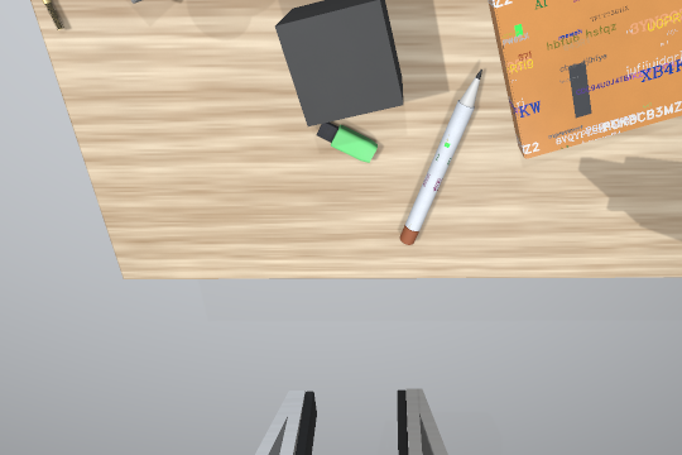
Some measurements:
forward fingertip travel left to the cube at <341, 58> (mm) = 210
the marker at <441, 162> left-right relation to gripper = right
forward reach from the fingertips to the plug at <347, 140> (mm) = 257
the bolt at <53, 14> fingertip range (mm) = 338
